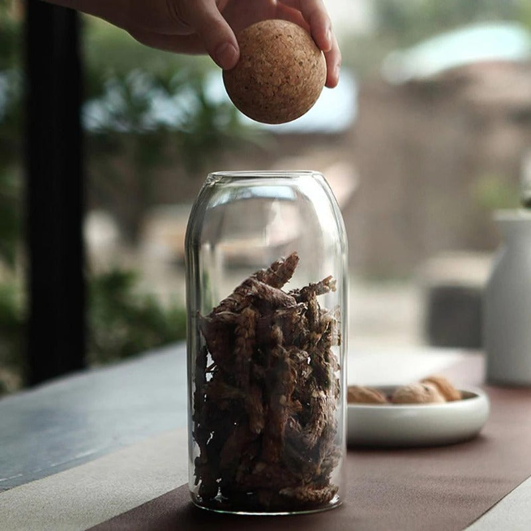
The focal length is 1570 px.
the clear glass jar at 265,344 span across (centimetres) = 10
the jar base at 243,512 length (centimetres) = 9
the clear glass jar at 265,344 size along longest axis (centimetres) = 21
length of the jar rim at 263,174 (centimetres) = 7
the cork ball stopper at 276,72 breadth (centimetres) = 6
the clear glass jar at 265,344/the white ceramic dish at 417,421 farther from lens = white ceramic dish
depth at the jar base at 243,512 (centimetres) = 95
